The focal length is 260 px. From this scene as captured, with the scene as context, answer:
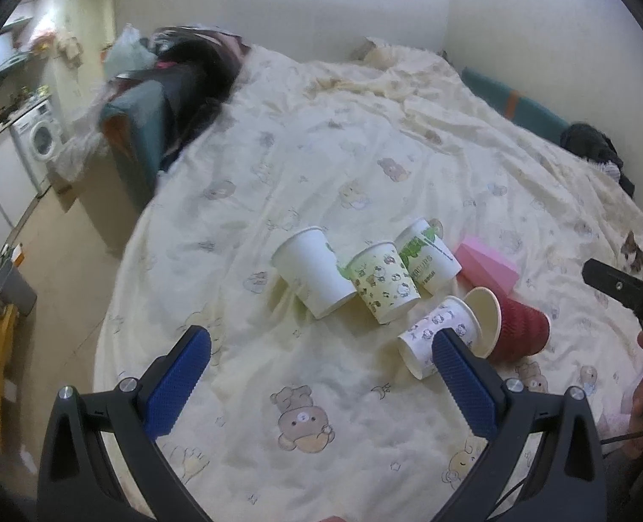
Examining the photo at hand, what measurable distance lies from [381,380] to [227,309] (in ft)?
0.61

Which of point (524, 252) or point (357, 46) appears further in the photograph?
point (357, 46)

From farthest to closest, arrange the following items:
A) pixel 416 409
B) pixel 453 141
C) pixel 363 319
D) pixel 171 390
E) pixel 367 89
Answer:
pixel 367 89
pixel 453 141
pixel 363 319
pixel 416 409
pixel 171 390

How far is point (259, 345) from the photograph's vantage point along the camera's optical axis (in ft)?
0.88

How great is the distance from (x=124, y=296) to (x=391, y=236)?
362 millimetres

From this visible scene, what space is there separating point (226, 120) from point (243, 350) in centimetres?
54.1

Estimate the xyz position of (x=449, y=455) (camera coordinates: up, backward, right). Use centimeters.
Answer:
(-19.6, -18.4, 12.7)

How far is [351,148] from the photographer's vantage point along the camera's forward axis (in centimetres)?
53.5

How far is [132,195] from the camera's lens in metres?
0.42

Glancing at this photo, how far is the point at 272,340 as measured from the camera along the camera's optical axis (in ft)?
0.89

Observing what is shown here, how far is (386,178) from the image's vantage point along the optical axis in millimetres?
464

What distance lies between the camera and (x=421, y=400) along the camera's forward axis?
0.760 feet

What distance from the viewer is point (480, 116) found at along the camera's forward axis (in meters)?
0.75

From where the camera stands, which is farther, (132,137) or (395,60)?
(395,60)

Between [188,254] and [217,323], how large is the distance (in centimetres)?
9.3

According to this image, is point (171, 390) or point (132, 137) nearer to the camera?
point (171, 390)

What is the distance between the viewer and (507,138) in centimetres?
61.8

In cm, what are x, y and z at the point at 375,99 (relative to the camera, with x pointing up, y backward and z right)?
(61.4, -84.5, 20.6)

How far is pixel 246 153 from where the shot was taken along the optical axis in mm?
443

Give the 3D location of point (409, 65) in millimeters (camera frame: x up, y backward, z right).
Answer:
(951, -960, 431)

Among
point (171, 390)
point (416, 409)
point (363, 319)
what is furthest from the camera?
point (363, 319)

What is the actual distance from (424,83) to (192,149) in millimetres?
1050

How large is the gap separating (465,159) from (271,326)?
55.8 cm
